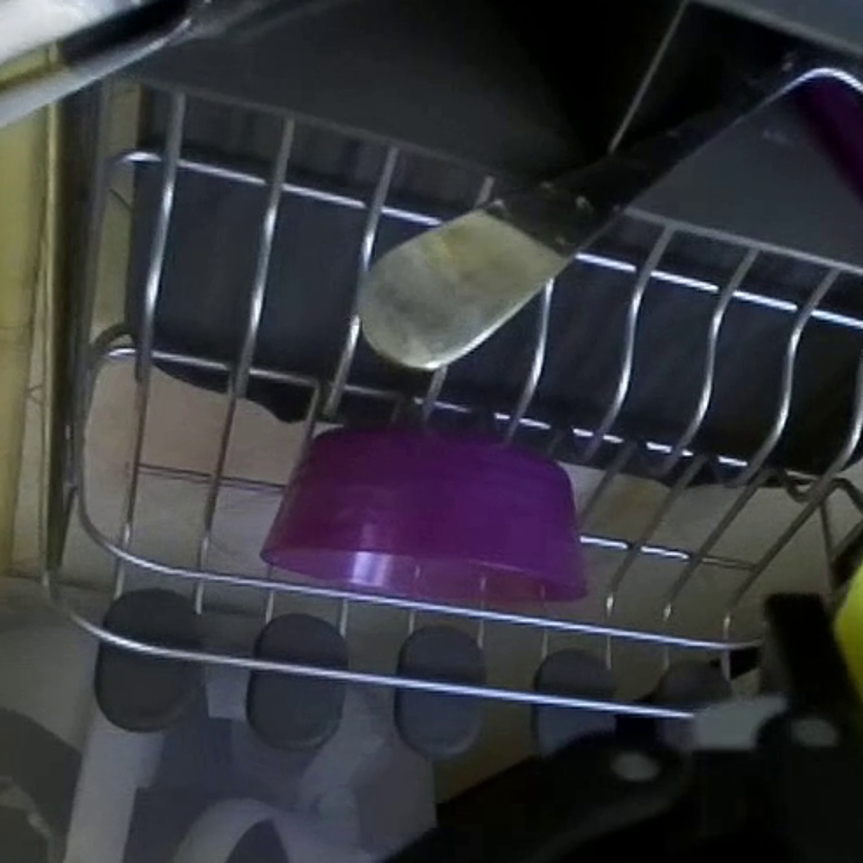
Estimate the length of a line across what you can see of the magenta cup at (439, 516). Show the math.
Physical size ≈ 10.4 cm
Edges: (286, 490), (577, 541)
Size in pixels = √((577 − 286)² + (541 − 490)²) = 295 px
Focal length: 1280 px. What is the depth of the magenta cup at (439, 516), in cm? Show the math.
Depth = focal length × physical size / size in pixels = 1280 × 10.4 / 295 = 45.1 cm
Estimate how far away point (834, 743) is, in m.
0.125
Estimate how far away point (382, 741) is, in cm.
71.8
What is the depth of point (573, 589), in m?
0.458
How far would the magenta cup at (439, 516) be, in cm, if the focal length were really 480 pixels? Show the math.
Depth = focal length × physical size / size in pixels = 480 × 10.4 / 295 = 16.9 cm
